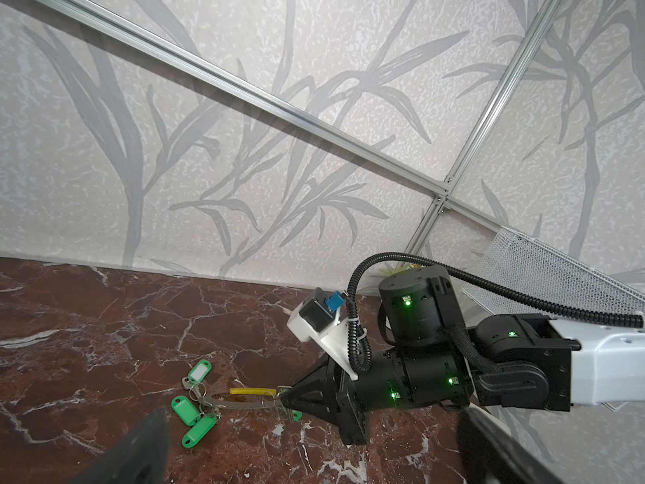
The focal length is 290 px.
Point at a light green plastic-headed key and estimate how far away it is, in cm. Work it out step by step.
Position in the image: (183, 407)
Endpoints: (174, 397), (196, 422)
Span in the image = √((196 - 174)² + (422 - 397)²) = 33 px
Real span ≈ 4.6 cm
Distance = focal length × real span / span in the image = 290 × 4.6 / 33 = 40.4 cm
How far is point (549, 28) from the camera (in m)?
0.767
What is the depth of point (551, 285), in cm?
66.3
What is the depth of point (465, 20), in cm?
69.8
